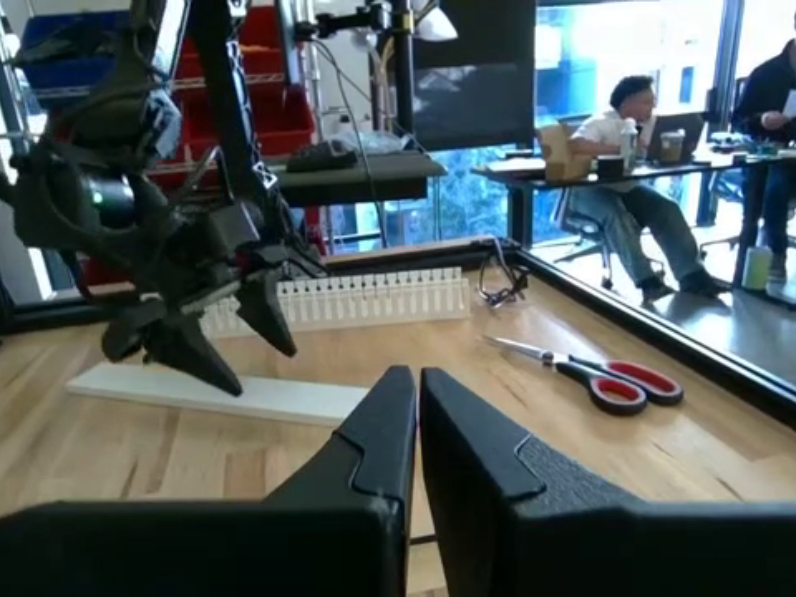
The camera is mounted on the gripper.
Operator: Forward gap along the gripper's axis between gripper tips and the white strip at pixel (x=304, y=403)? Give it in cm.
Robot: 31.2 centimeters
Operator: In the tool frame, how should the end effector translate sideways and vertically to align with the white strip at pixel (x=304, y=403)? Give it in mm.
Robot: Left 69 millimeters, down 193 millimeters
